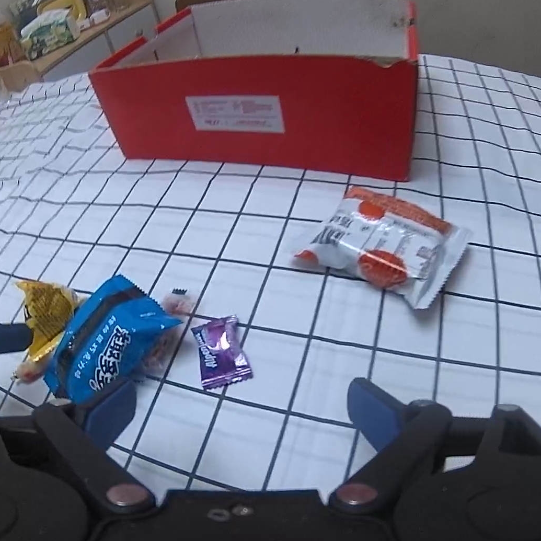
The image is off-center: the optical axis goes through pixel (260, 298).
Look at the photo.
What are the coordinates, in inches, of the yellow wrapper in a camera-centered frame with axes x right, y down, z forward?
(-5.1, 0.7, 9.2)
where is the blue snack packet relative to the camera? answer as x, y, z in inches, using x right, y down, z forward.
(-2.7, 1.1, 8.0)
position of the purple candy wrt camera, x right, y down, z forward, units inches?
(-0.5, 1.4, 8.7)
